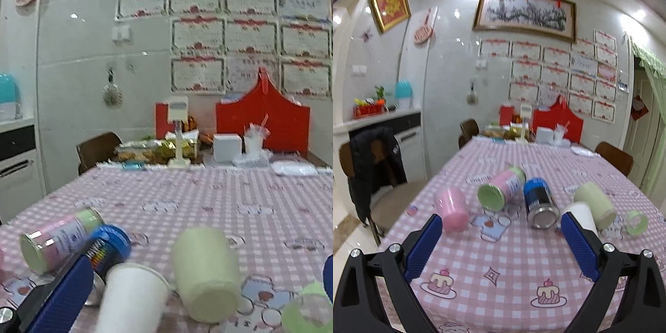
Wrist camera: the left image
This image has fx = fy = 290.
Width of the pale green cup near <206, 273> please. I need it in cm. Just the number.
7.4
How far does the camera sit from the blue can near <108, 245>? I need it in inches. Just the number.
13.7
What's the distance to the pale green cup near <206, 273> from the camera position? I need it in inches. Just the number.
11.3
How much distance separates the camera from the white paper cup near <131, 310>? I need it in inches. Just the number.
9.6
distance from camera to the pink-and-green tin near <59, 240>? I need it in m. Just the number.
0.366
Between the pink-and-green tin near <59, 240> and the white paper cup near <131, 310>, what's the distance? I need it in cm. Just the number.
18.8
